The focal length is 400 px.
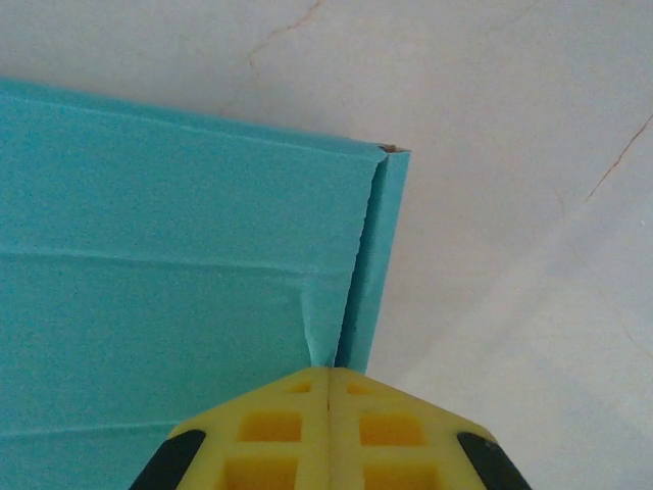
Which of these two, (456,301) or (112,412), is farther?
(456,301)

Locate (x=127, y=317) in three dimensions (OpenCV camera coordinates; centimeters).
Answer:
(-3.9, 1.5, 8.0)

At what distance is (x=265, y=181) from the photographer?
0.253 ft

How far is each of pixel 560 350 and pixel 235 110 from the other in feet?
0.459

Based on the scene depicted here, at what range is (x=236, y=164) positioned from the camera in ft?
0.247

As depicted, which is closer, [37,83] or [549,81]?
[37,83]

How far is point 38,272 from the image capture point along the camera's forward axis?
0.244ft

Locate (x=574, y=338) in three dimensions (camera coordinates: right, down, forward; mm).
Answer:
(92, 34, 147)

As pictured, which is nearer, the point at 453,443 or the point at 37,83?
the point at 453,443

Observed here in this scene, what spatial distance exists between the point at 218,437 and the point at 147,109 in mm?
58

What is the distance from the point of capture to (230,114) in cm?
9.8

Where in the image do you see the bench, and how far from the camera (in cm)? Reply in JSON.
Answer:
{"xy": [510, 153], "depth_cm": 11.8}

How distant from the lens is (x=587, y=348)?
5.90 inches

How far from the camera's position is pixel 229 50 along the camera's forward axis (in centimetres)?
9.4

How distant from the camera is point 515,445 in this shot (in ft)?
0.516

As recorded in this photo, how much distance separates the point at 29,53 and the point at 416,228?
4.06 inches

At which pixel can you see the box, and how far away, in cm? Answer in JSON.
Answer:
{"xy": [173, 255], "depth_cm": 7.8}

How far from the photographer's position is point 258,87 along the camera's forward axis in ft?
0.321
